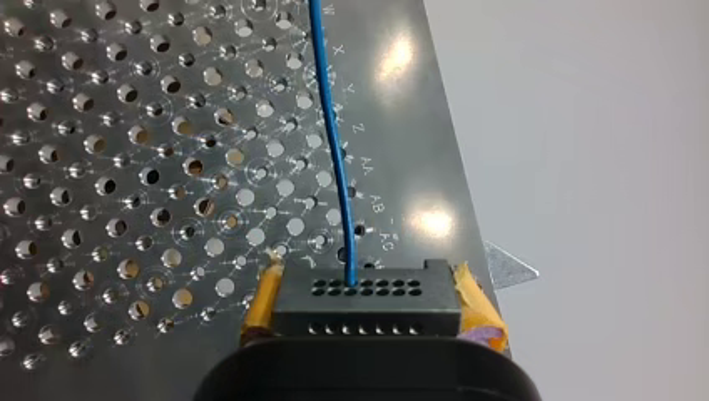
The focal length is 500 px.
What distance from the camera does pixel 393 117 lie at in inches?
10.12

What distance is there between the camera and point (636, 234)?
29.4 cm

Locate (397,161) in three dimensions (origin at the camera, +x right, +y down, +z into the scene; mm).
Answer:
(21, -27, 257)

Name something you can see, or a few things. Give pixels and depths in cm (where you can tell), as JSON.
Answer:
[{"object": "black connector", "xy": [368, 303], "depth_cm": 10.7}, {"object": "blue cable", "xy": [333, 142]}]

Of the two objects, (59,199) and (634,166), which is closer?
(59,199)

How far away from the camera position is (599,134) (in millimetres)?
289

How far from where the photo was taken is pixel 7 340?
0.227 metres

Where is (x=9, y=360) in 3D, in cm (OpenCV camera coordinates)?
(-15.7, 6.6, 22.7)

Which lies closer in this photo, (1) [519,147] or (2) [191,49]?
(2) [191,49]

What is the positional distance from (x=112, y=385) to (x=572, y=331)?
0.795ft

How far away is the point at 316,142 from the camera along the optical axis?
0.251 m

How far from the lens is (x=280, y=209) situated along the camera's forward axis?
247 mm

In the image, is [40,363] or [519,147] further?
[519,147]

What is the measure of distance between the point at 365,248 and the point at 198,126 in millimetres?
101

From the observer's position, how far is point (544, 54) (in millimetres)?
281

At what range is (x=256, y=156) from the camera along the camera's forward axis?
24.6 cm

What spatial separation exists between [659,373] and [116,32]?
347 mm

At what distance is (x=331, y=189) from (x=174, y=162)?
7.6 cm
